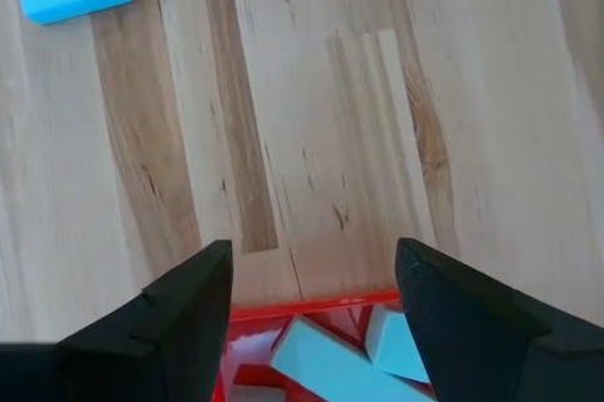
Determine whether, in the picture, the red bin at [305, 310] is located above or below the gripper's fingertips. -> Below
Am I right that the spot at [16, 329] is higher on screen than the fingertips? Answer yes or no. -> No
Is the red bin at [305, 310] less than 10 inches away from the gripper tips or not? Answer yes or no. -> Yes
